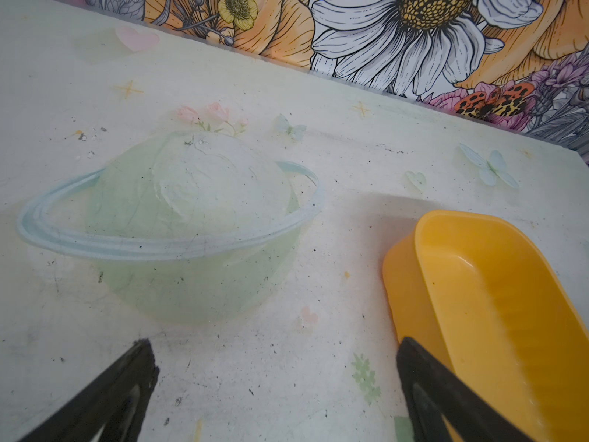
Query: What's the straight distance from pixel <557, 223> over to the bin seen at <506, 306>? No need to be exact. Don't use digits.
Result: Twenty-seven centimetres.
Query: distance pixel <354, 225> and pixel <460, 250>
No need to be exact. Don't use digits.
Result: Thirteen centimetres.
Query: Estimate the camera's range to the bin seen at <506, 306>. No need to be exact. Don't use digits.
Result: Thirty centimetres.
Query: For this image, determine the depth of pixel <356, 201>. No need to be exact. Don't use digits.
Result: Thirty-two centimetres.
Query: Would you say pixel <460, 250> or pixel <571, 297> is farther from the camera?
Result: Pixel <571, 297>.
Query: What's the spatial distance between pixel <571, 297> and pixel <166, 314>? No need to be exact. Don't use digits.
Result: Fifty-one centimetres.
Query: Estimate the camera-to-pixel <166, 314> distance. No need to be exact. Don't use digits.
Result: Nineteen centimetres.
